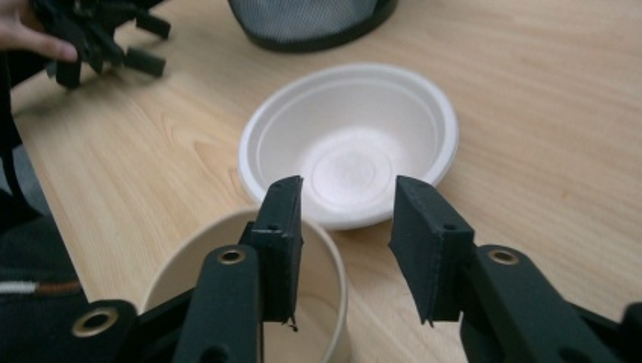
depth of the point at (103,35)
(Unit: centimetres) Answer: approximately 35.7 cm
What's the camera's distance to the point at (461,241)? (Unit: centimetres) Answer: approximately 7.1 cm
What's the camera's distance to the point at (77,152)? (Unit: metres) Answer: approximately 0.341 m
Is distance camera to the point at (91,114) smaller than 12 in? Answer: no
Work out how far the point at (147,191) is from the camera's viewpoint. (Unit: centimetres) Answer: approximately 28.1 cm
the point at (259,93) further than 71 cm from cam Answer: no
